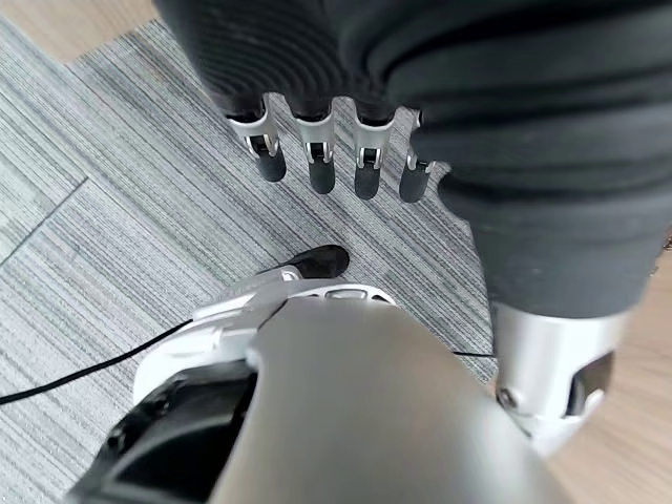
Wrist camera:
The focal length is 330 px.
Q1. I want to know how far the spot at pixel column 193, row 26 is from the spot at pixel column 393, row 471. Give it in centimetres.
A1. About 9.7 cm.

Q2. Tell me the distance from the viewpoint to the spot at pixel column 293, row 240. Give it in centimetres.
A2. That's 61.6 cm.

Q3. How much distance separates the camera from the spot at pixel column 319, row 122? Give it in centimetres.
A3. Maybe 15.0 cm.

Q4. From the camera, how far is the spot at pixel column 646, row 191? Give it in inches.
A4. That's 1.7 in.

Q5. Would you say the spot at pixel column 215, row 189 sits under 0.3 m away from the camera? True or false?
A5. False

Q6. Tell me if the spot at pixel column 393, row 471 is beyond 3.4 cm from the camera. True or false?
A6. True

